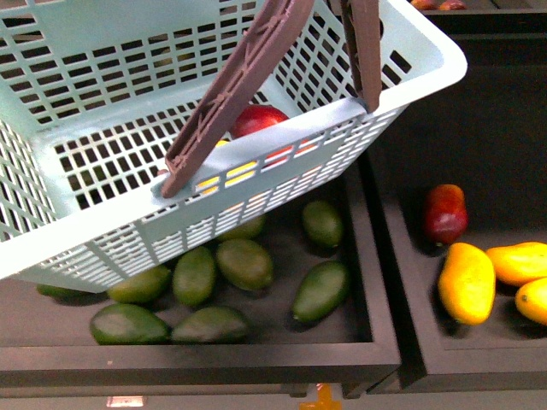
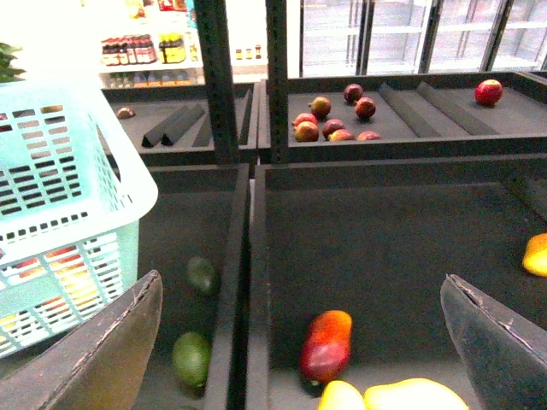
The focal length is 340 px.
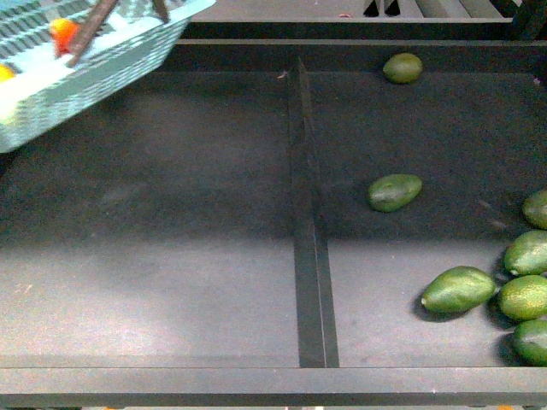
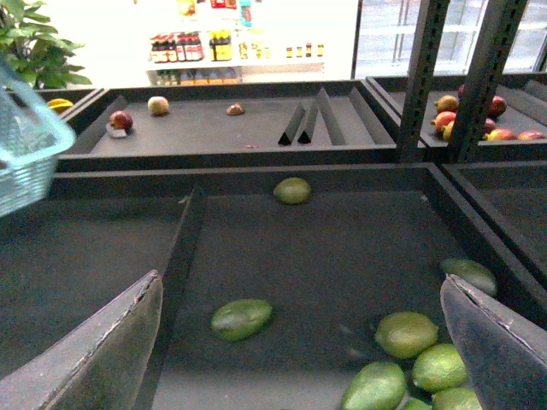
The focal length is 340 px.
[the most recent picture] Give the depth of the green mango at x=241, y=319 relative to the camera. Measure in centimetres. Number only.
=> 52.9
